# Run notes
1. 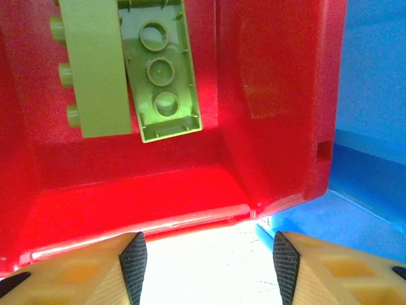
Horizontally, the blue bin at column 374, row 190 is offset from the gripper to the right.
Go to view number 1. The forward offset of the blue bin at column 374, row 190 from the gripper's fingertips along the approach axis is 6 millimeters.
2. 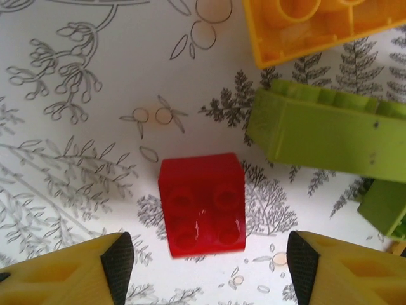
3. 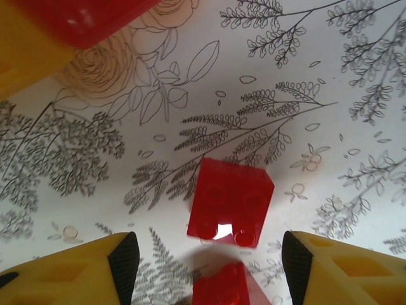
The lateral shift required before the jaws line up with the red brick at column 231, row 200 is 9 millimeters to the right.
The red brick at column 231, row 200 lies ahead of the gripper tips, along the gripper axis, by 14 millimeters.
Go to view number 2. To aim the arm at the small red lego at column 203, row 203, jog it 2 millimeters to the left and 15 millimeters up.
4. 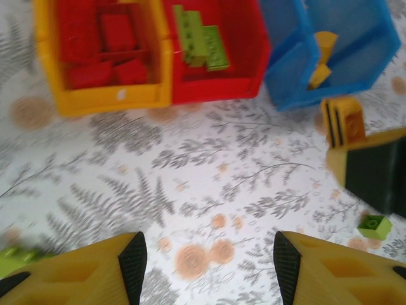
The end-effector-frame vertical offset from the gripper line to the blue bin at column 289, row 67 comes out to 34 millimeters up.
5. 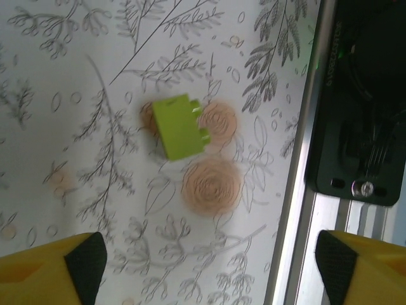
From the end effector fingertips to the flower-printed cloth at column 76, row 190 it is 95 millimeters.
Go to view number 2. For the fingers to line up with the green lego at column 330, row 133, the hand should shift 35 millimeters to the right.
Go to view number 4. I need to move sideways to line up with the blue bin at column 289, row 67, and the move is 102 millimeters to the right.
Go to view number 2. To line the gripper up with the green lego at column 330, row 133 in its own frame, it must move 45 millimeters up.
